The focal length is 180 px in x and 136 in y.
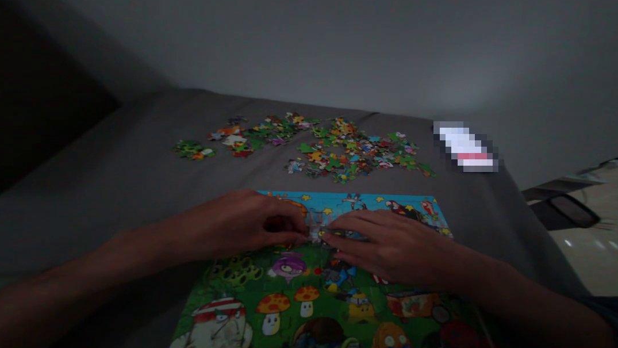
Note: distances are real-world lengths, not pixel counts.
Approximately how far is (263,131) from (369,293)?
0.347m

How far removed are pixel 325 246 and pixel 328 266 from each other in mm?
27

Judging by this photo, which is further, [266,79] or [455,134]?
[266,79]

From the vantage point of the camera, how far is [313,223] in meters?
0.232

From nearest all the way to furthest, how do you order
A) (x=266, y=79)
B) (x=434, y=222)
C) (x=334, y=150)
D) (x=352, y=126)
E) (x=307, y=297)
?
(x=307, y=297) → (x=434, y=222) → (x=334, y=150) → (x=352, y=126) → (x=266, y=79)

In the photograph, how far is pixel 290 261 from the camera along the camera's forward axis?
195 mm

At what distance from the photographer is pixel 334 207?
0.247 m

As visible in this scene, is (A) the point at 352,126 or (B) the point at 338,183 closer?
(B) the point at 338,183

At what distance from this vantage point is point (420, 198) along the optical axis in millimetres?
262

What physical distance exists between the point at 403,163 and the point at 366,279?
24.3 cm

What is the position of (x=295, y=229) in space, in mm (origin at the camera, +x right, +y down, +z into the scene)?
(-15, 88, 212)

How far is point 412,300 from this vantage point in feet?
0.540

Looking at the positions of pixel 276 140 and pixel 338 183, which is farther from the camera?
pixel 276 140

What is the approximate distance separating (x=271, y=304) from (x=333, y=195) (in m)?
0.172

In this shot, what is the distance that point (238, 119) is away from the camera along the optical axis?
0.367m

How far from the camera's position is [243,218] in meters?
0.156

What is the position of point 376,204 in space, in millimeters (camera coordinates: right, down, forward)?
(97, 59, 252)

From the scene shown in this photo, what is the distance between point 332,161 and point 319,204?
103 millimetres

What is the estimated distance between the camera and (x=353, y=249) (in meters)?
0.168

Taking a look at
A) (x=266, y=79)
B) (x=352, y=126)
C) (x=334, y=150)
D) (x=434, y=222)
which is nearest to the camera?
(x=434, y=222)

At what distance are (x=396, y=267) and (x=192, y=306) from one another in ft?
0.611

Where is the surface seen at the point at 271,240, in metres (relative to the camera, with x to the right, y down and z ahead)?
(-0.037, 0.090, 0.183)

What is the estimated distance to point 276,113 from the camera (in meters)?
0.390
